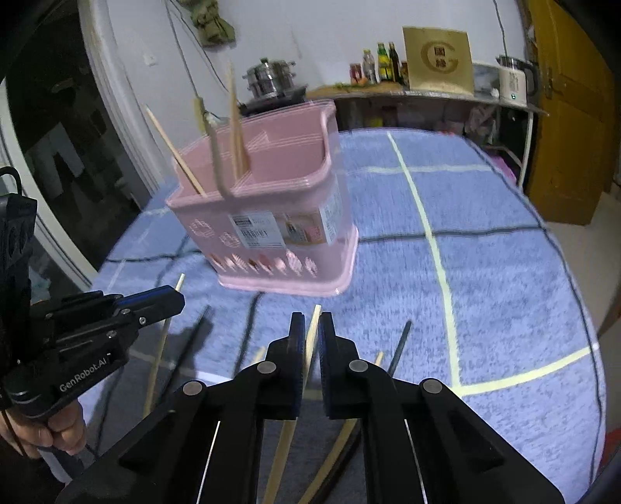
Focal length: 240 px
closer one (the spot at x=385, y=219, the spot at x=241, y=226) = spot at x=241, y=226
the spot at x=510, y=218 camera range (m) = 0.206
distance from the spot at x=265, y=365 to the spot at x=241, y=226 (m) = 0.123
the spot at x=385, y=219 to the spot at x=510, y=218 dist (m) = 0.161
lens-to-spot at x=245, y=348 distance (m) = 0.191
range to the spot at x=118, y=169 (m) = 2.207
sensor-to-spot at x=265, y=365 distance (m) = 0.078
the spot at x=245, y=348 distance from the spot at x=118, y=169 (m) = 3.404
